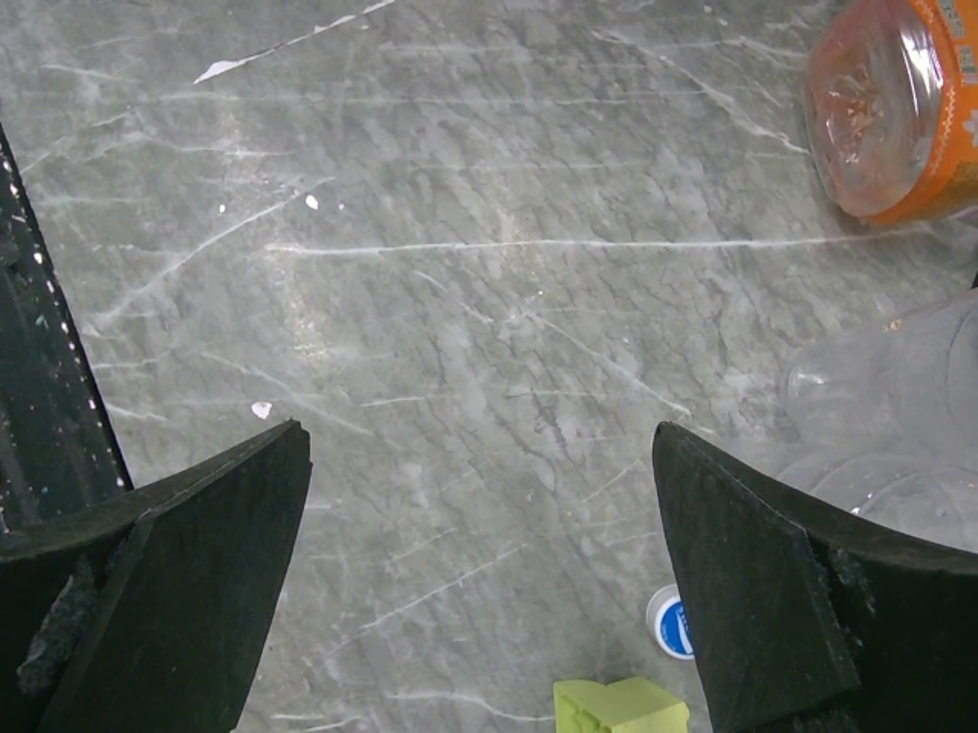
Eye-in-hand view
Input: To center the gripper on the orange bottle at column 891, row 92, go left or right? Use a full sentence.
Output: With respect to the fingers, the orange bottle at column 891, row 92 is located on the right.
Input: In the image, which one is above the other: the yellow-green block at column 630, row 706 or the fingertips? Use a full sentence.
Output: In the image, the fingertips are above the yellow-green block at column 630, row 706.
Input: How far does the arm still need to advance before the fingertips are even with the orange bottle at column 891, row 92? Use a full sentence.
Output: Measured along the approach axis, the fingertips are short of the orange bottle at column 891, row 92 by 0.163m.
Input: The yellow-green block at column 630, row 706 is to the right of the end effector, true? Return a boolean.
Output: true
